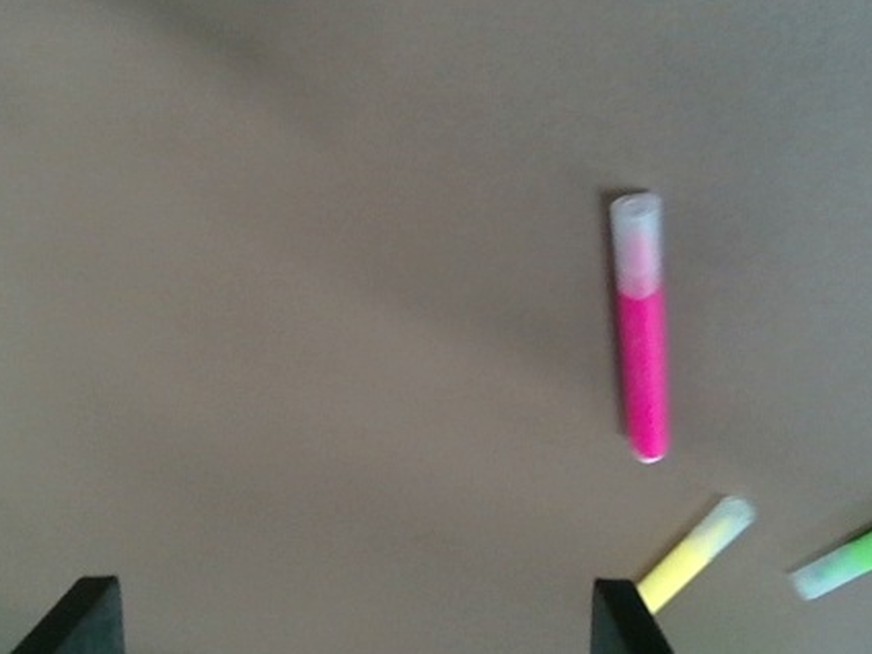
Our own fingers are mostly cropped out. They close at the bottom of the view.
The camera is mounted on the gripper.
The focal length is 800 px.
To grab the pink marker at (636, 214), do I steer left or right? right
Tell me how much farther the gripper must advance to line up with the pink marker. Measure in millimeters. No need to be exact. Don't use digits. one hundred ten millimetres
